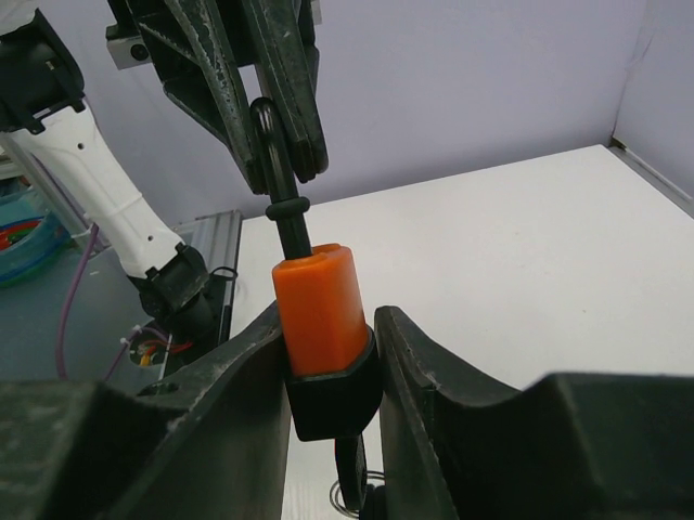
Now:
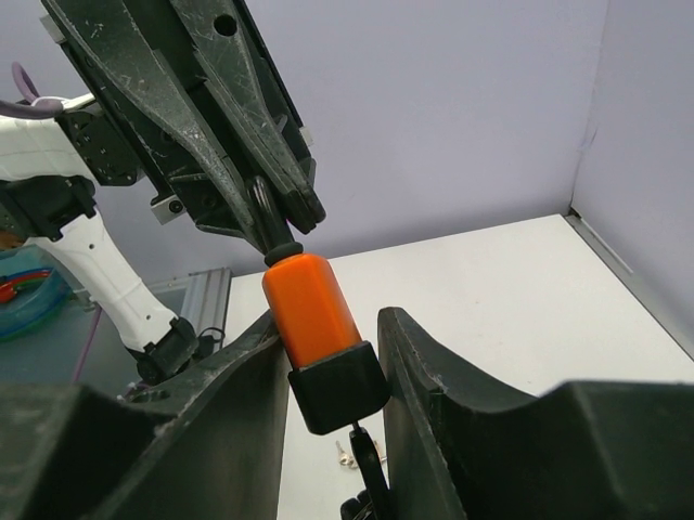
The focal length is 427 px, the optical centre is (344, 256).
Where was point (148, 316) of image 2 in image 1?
[149, 237]
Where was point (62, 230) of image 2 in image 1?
[44, 121]
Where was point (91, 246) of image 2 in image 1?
[80, 146]
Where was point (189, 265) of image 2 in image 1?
[195, 208]
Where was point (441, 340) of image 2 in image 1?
[480, 273]
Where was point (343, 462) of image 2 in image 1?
hidden
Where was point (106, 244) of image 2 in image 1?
[99, 146]
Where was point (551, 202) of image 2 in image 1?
[591, 132]
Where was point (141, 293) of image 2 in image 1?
[141, 209]
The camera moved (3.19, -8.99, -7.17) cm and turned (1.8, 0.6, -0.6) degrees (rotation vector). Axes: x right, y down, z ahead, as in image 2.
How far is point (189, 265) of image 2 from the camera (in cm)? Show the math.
In image 1: (195, 208)
Lens distortion: small
Corrected for the turn = (195, 208) rotated by (-1.8, -0.6, 0.6) degrees = (191, 220)
Shift in y = 220 - 265 = -45 px
Pixels from centre = 220 - 256 = -36 px
Depth = (focal length * move down - pixels from centre * move ahead) / shift = (427 * (-8.99) - (-36) * (-7.17)) / (-45) = (-3838.73 - 258.12) / (-45) = -4096.85 / (-45) = 91.0 cm
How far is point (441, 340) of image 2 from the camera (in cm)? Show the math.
In image 1: (480, 273)
Lens distortion: small
Corrected for the turn = (480, 273) rotated by (-1.8, -0.6, 0.6) degrees = (475, 288)
Shift in y = 288 - 340 = -52 px
Pixels from centre = 288 - 256 = 32 px
Depth = (focal length * move down - pixels from centre * move ahead) / shift = (427 * (-8.99) - 32 * (-7.17)) / (-52) = (-3838.73 - (-229.44)) / (-52) = -3609.29 / (-52) = 69.4 cm
